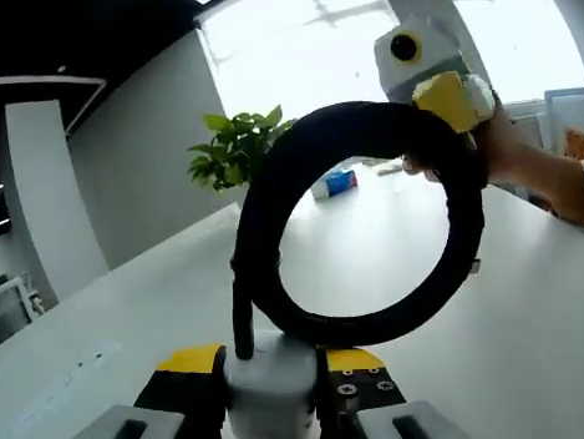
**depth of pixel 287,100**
about 2.10 meters

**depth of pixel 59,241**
about 1.75 meters

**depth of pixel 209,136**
about 2.23 meters

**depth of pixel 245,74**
about 2.09 meters

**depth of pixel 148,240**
about 2.70 meters

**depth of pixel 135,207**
about 2.61 meters

